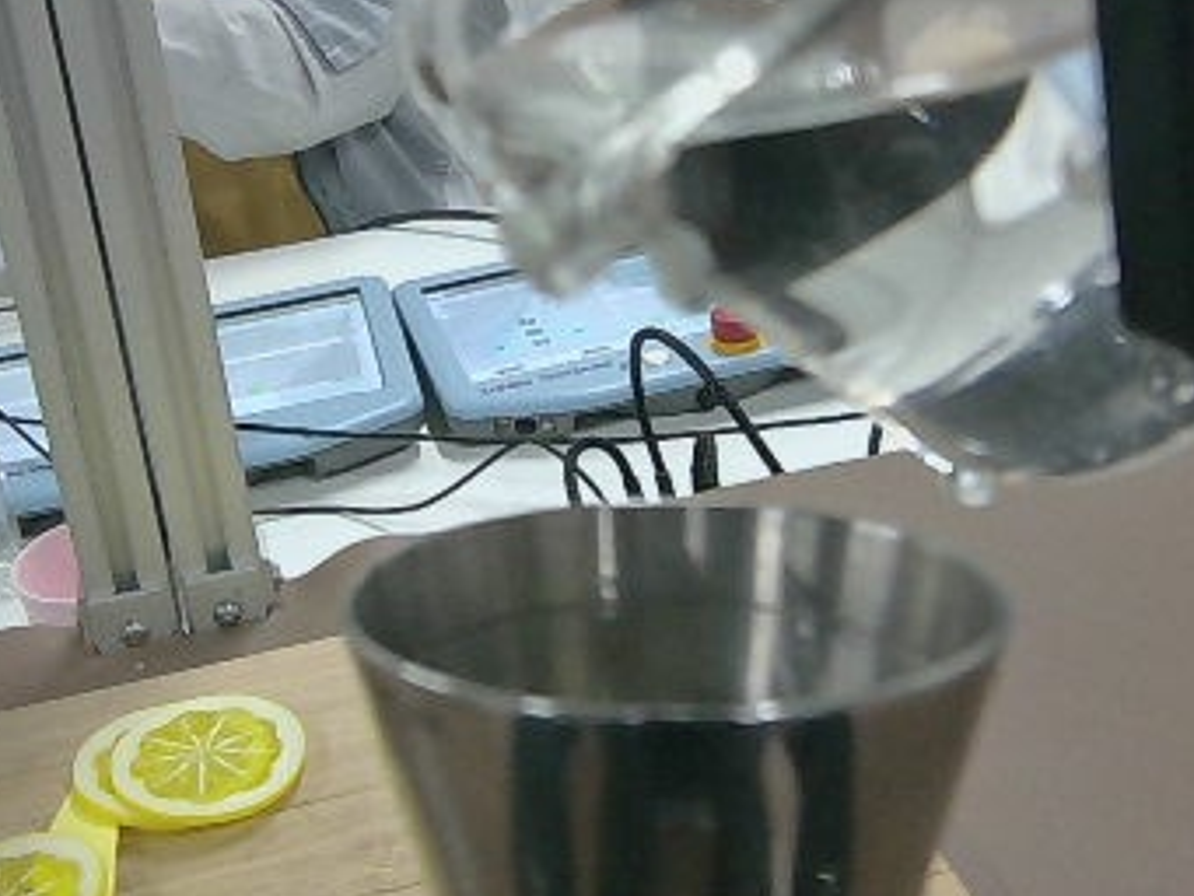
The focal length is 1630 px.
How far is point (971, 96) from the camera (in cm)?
12.5
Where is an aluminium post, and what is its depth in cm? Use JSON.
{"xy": [40, 43], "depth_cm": 50.4}
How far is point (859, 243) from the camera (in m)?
0.13
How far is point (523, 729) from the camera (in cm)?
12.2
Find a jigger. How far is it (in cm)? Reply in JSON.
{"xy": [674, 817], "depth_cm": 13.2}
